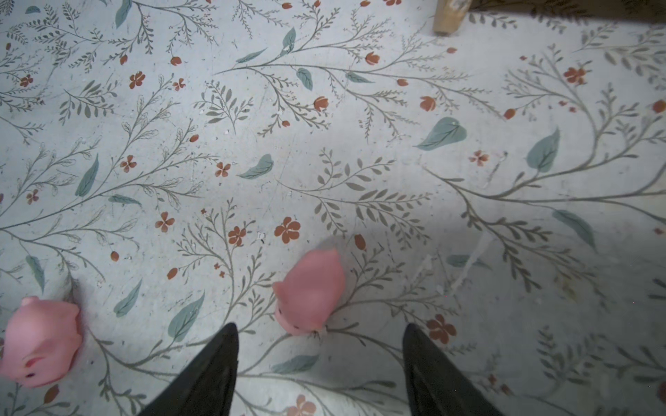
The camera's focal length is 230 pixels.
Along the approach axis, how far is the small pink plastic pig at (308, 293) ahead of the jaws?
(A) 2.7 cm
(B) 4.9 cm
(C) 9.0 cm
A
